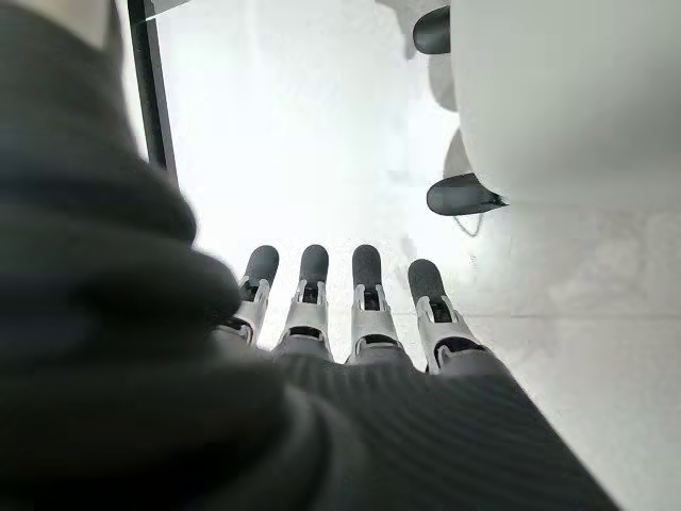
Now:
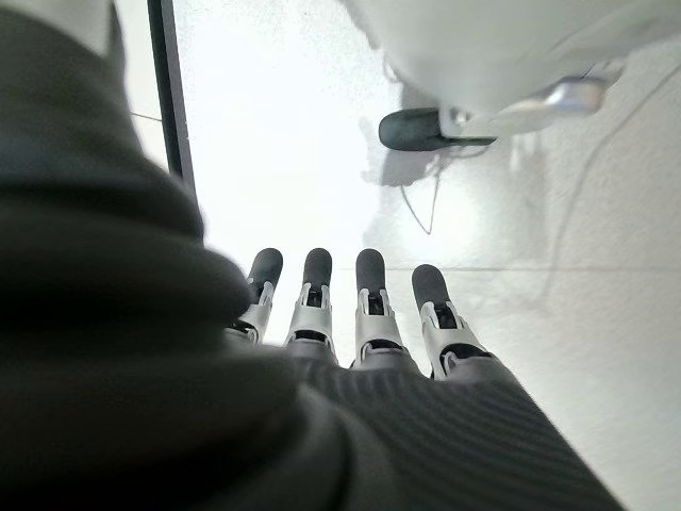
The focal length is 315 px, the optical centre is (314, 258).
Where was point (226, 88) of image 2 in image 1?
[205, 154]
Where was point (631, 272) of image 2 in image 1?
[557, 342]
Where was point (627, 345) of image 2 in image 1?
[557, 412]
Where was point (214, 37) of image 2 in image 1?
[197, 111]
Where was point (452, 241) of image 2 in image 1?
[396, 301]
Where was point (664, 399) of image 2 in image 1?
[598, 469]
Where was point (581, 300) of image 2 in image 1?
[512, 366]
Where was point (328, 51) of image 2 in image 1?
[291, 129]
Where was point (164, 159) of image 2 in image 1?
hidden
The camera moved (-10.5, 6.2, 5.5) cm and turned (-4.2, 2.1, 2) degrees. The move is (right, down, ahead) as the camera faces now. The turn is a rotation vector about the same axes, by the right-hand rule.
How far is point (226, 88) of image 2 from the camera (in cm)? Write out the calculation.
Same point in image 1: (205, 154)
Lens distortion: small
With the camera's turn undone = (205, 154) rotated by (4.2, -2.1, -2) degrees = (185, 130)
Shift in y = 130 - 88 = 42 px
Pixels from centre = 130 - 258 = -128 px
Depth = (focal length × move down - pixels from centre × move ahead) / shift = (315 × 6.2 - (-128) × 5.5) / 42 = (1953 - (-704)) / 42 = 2657 / 42 = 63.3 cm
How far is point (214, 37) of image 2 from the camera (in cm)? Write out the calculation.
Same point in image 1: (197, 111)
Lens distortion: small
With the camera's turn undone = (197, 111) rotated by (4.2, -2.1, -2) degrees = (173, 84)
Shift in y = 84 - 37 = 47 px
Pixels from centre = 84 - 258 = -174 px
Depth = (focal length × move down - pixels from centre × move ahead) / shift = (315 × 6.2 - (-174) × 5.5) / 47 = (1953 - (-957)) / 47 = 2910 / 47 = 61.9 cm
